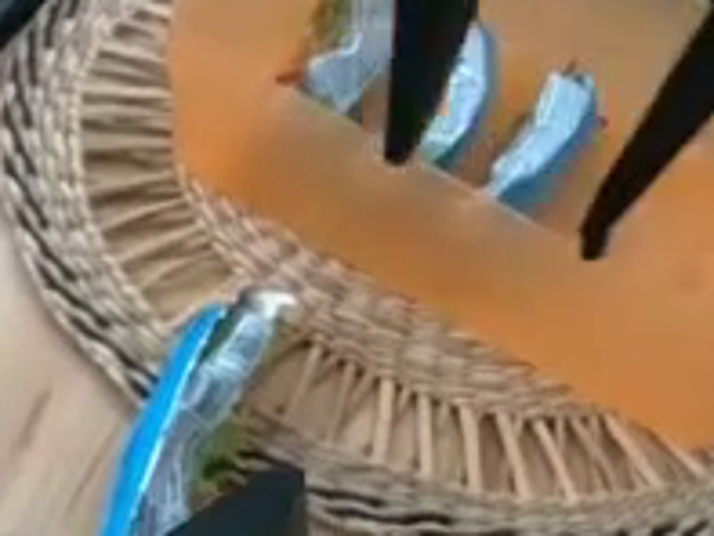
How far from the camera would you say the spot at <266, 516> is?
Answer:
9.2 cm
Is the spot at <400, 407> more than 27 cm from where the picture was taken? Yes or no?
Answer:
yes
Along the viewing direction, how far away is the spot at <708, 421>?
Answer:
40.8 cm
What's the distance to the spot at <5, 197> from the camera position?
Answer:
42.8 cm
What's the camera's distance to the spot at <643, 469>?
Answer:
41.2 cm
